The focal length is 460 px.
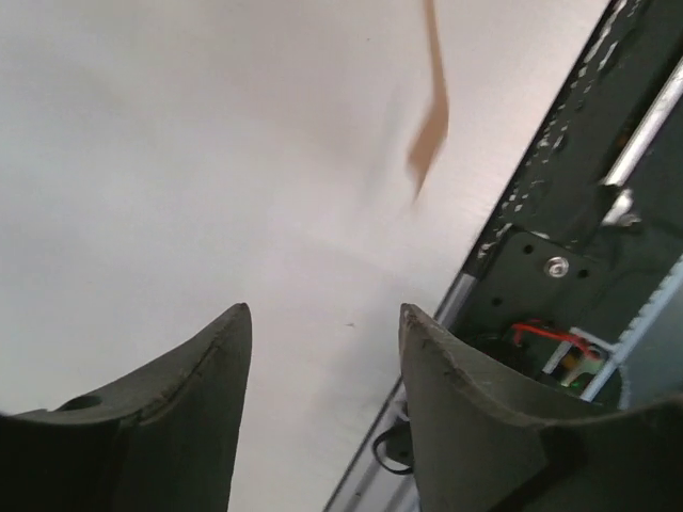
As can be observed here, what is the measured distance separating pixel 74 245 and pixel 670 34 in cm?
40.2

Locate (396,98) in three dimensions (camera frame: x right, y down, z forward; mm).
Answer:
(33, -96, 282)

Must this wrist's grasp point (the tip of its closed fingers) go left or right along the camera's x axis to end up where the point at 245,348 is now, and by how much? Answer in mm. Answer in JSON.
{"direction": "left", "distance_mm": 23}

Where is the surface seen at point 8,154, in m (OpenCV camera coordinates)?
(-0.231, -0.071, 0.309)

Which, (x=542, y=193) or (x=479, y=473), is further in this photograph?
(x=542, y=193)

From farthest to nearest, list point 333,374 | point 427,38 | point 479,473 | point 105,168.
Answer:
point 333,374
point 105,168
point 427,38
point 479,473

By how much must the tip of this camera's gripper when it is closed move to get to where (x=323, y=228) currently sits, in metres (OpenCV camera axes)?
(-0.006, -0.037, 0.161)

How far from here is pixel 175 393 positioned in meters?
0.078

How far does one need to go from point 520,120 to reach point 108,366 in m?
0.348

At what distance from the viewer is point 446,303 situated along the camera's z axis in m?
0.322

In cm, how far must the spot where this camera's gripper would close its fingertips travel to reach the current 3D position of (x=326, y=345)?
19.5

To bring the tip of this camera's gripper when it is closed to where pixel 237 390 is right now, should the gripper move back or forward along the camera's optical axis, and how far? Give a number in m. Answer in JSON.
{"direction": "back", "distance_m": 0.027}

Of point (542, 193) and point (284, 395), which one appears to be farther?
point (284, 395)

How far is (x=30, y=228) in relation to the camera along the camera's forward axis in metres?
0.325

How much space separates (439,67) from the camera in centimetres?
27.5

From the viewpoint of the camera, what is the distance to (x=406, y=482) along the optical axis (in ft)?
1.220

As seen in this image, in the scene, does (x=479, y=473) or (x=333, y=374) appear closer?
(x=479, y=473)

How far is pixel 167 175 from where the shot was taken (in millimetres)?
306

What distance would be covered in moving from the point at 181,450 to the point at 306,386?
28.1cm

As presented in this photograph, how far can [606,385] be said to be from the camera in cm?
32.9

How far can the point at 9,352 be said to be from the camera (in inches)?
14.16

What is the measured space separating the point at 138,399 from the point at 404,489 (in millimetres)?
355

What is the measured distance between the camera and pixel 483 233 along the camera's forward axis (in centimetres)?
30.5

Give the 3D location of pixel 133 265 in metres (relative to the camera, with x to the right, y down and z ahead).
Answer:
(-0.151, 0.007, 0.328)

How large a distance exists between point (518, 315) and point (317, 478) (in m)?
0.211

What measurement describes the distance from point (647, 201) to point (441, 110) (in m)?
0.140

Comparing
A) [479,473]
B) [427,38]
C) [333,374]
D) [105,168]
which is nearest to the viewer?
[479,473]
